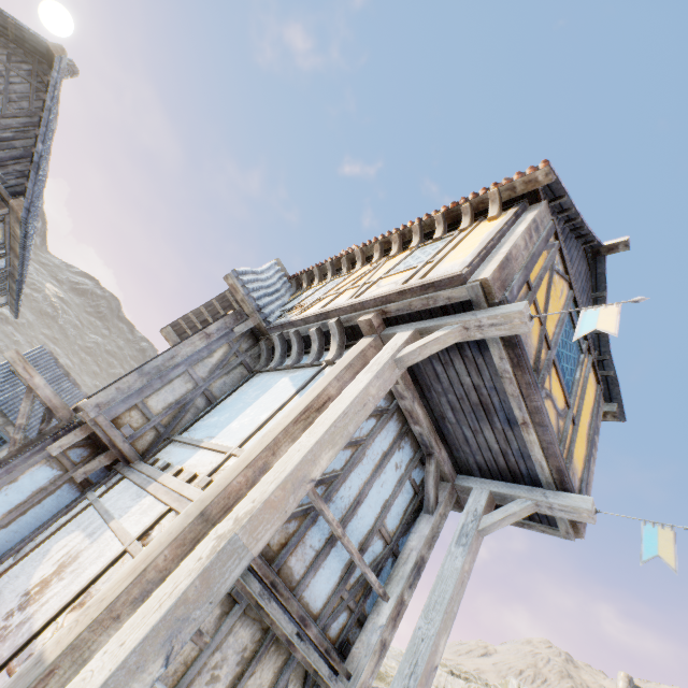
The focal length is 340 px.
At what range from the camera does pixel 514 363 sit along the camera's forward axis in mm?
3924

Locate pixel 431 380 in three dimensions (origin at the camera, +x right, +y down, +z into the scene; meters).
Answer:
(1.21, 0.50, 4.77)

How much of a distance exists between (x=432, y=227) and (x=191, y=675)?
699 centimetres

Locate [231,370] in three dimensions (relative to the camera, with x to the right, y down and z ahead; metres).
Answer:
(-2.08, 0.49, 6.37)

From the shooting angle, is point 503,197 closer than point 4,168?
Yes

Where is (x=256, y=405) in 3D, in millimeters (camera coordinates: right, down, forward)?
(-1255, 885, 4926)

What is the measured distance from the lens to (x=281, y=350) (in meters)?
6.13

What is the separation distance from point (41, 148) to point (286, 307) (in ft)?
23.2

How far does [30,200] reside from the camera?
798cm

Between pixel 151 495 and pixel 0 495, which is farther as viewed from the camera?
pixel 0 495

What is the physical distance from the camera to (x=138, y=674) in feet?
6.21

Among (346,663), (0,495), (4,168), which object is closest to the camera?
(346,663)

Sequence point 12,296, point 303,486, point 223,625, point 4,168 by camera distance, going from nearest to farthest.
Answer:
point 303,486, point 223,625, point 4,168, point 12,296

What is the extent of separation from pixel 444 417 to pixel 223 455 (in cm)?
305

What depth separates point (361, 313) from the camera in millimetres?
4793

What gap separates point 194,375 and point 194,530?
3.57 metres

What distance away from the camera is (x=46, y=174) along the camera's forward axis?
13.4 metres

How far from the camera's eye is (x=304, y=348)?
613 cm

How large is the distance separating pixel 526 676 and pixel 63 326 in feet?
399

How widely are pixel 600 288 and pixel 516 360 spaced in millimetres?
5306

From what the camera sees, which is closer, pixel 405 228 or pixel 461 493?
pixel 461 493

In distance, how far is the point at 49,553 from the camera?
12.7ft

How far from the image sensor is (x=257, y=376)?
6223mm
